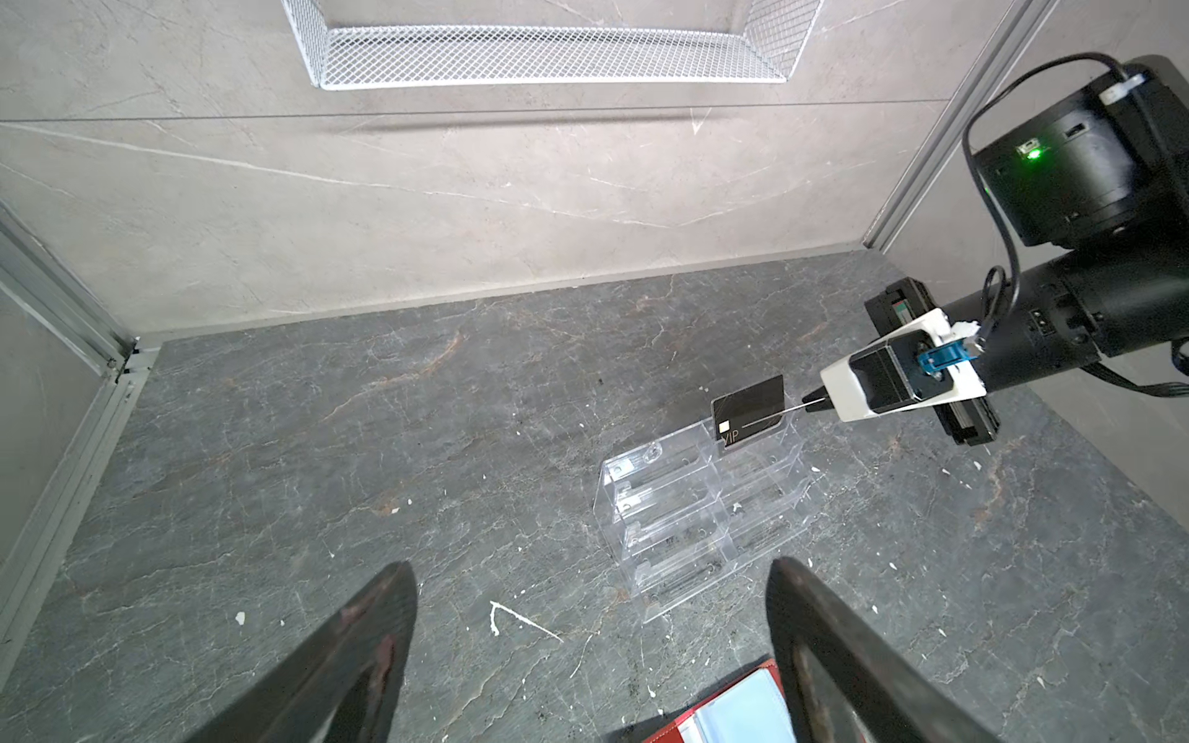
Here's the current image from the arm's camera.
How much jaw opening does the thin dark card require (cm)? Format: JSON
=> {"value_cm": 4.4}
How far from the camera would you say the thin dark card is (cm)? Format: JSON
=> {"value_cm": 39.2}
